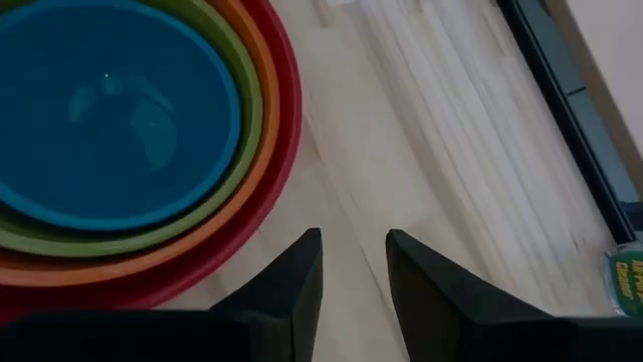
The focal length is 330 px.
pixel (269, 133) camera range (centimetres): 22
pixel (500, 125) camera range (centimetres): 45
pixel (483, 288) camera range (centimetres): 7
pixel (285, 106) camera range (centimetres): 22
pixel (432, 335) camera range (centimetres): 7
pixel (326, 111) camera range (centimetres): 35
